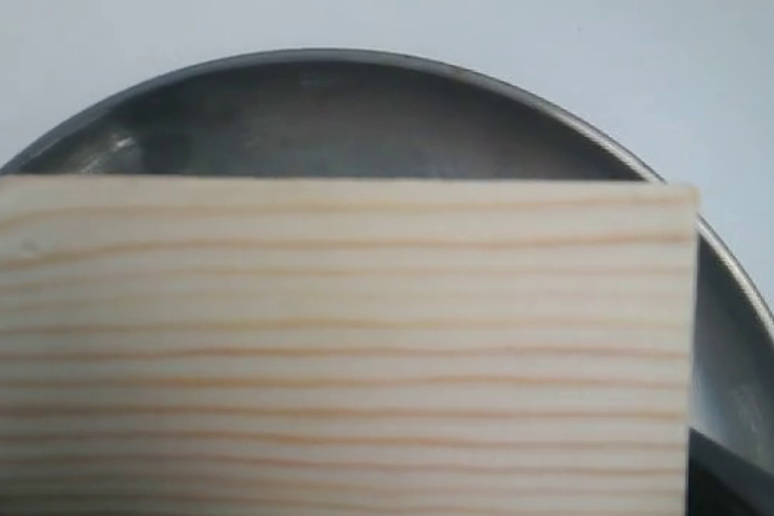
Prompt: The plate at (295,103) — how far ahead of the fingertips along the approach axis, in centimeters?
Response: 10.8 centimeters

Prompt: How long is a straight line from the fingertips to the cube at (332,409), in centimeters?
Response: 5.0 centimeters

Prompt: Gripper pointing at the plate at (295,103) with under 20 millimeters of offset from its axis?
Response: nope

